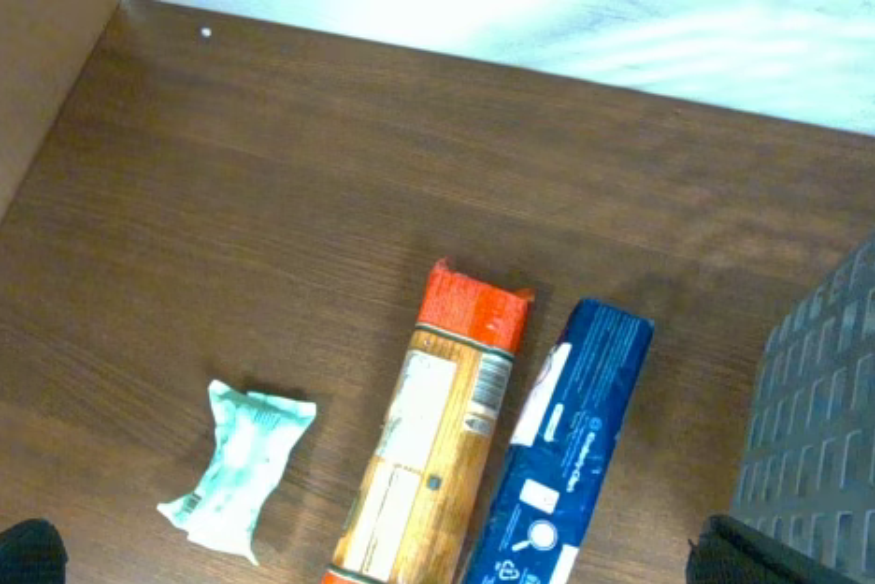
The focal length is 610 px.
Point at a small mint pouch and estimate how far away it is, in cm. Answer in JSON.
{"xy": [242, 470], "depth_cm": 43.8}
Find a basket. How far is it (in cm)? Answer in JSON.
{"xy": [859, 394], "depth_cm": 26.0}
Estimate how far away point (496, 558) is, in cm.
36.9
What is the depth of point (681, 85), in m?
0.52
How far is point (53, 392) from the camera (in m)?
0.51
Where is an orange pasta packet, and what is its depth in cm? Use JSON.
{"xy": [438, 459], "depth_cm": 42.8}
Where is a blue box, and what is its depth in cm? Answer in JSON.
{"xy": [559, 489], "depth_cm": 37.9}
